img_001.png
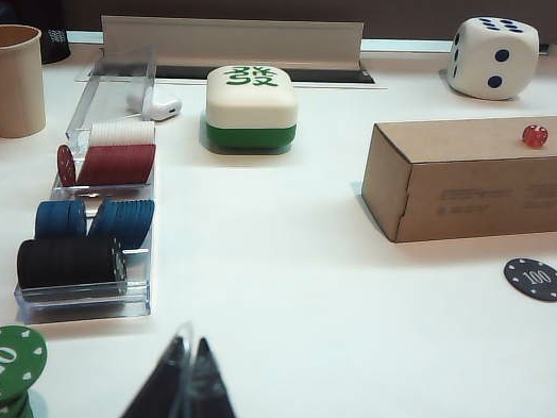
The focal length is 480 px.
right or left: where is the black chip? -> Right.
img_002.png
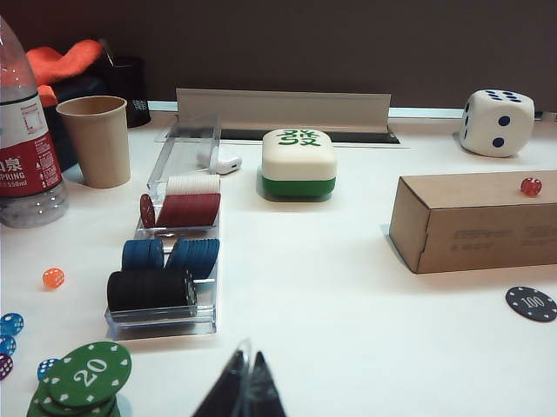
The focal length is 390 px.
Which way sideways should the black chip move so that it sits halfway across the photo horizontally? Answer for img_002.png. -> Left.
